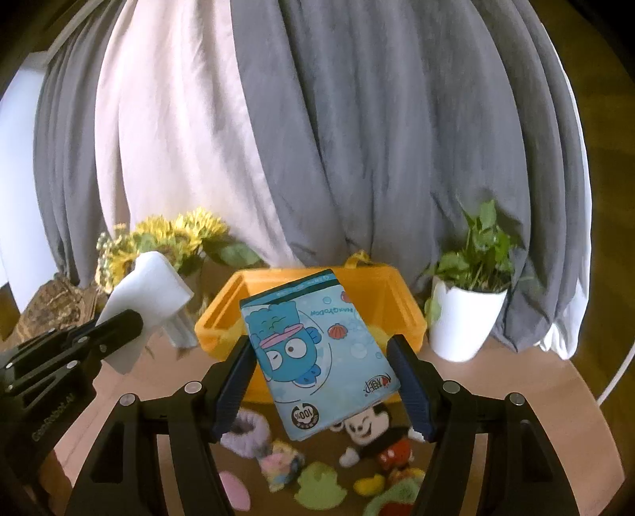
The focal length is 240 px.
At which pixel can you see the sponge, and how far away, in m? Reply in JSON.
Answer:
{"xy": [147, 282], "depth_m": 0.135}

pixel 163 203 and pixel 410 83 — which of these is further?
pixel 163 203

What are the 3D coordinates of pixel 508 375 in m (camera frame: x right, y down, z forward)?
(0.340, 0.185, 0.316)

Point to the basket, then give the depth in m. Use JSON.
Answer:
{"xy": [222, 314], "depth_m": 0.335}

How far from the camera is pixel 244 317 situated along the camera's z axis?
11.0cm

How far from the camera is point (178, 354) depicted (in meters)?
0.424

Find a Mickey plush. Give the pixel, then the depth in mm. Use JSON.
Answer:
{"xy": [377, 437], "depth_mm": 237}

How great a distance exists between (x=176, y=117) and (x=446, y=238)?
0.646 meters

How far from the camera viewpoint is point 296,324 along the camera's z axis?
0.348 ft

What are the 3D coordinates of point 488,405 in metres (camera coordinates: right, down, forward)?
(0.058, 0.046, 0.061)

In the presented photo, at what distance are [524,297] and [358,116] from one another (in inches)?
18.88

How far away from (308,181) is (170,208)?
316mm

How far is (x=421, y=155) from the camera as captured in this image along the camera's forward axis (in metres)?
0.348

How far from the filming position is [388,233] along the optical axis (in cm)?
43.4

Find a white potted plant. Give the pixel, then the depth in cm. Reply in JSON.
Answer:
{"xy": [462, 318], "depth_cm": 32.9}

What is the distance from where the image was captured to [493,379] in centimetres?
32.0

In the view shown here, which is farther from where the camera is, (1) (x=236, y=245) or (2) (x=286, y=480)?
(1) (x=236, y=245)

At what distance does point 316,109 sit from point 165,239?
0.341 meters

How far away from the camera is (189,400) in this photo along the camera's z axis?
0.062 meters

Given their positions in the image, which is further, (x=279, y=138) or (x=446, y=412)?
(x=279, y=138)

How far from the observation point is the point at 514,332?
0.374 meters

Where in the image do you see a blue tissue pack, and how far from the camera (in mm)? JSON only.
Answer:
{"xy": [314, 353], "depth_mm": 97}
